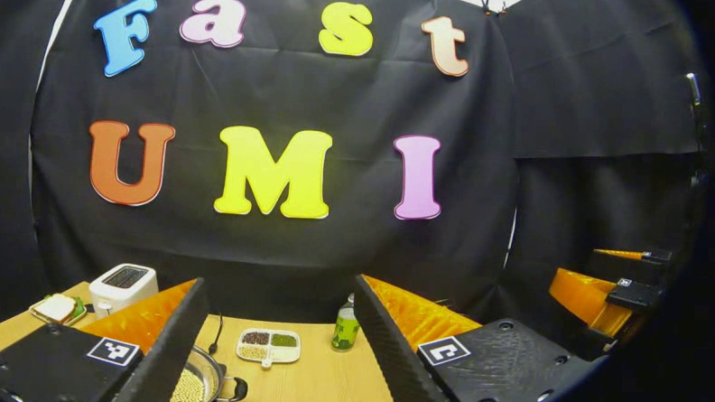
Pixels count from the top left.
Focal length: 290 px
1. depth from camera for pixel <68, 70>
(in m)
0.505
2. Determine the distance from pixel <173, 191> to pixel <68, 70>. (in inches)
26.2
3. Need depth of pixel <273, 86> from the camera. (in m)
0.757
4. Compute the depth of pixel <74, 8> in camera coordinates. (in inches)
16.9
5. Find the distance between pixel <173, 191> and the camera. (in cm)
72.3
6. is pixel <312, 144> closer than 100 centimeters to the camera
Yes.
